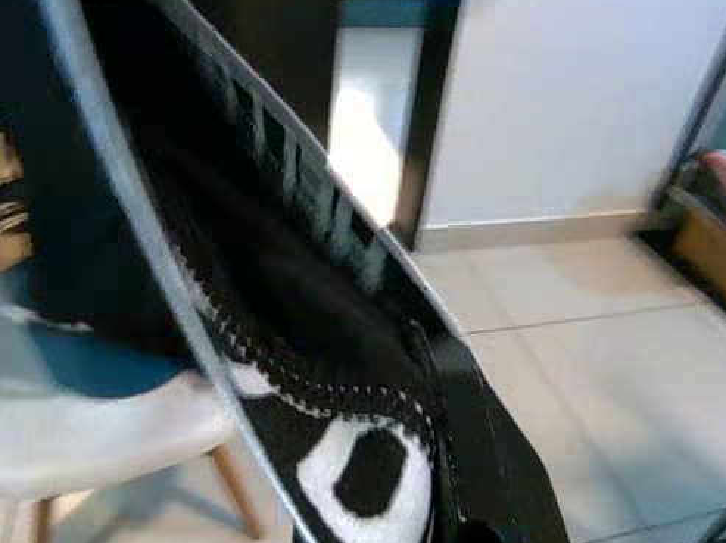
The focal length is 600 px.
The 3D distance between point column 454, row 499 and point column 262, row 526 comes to 100.3 cm.
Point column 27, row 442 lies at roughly 68.0 cm from the camera.
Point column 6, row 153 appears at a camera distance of 53.0 cm.
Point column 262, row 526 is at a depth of 97.2 cm.
